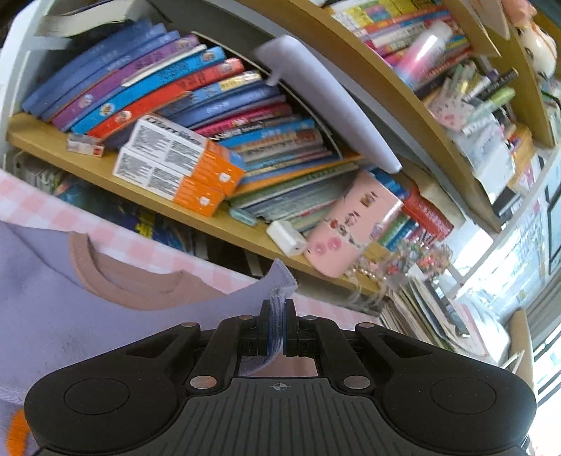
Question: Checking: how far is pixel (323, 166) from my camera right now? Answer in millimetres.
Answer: About 368 millimetres.

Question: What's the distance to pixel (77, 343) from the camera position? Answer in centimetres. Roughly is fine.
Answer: About 14 centimetres.

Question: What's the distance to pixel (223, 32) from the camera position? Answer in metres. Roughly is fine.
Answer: About 0.28 metres.

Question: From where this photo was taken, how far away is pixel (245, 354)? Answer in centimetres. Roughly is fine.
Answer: About 9 centimetres.

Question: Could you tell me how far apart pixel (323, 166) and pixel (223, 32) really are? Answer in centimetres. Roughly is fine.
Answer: About 26 centimetres.

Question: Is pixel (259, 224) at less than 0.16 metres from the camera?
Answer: No.

